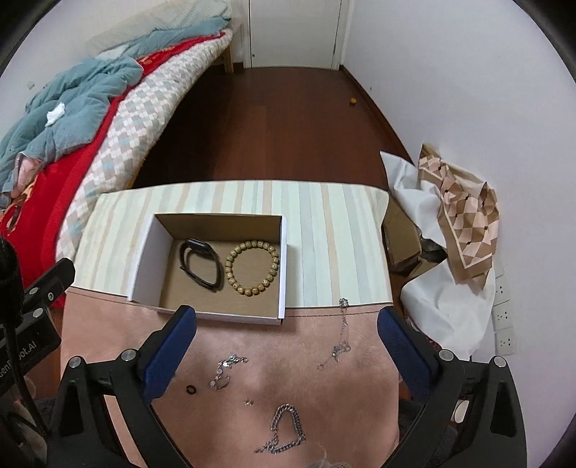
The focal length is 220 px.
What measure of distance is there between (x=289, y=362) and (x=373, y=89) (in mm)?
1719

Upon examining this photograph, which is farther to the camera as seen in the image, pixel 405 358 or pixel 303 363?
pixel 303 363

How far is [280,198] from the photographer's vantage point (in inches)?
14.23

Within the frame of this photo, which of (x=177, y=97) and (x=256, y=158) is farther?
(x=256, y=158)

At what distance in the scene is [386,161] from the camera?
809 millimetres

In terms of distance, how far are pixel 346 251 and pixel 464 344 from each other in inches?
22.48

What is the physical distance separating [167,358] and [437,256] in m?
0.774

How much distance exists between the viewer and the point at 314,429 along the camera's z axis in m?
0.211

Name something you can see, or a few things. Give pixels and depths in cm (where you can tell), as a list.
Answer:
- sparkly bracelet (223,371)
- black wristband (200,261): 30.6 cm
- wooden bead bracelet (252,263)
- open cardboard box (144,259): 23.8 cm
- thick silver chain (286,428)
- thin silver necklace (342,335)

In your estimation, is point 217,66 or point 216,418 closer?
point 216,418

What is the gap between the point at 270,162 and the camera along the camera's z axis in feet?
3.351

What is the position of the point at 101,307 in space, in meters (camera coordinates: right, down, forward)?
(-0.306, 0.104, 0.260)

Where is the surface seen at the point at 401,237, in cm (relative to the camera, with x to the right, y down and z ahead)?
(39.2, -2.4, 68.2)

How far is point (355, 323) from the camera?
0.909ft

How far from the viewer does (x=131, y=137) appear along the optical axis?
0.436m

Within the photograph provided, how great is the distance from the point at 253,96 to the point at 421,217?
1.394 m

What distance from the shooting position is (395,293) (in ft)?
2.436

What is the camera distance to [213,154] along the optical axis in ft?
3.405
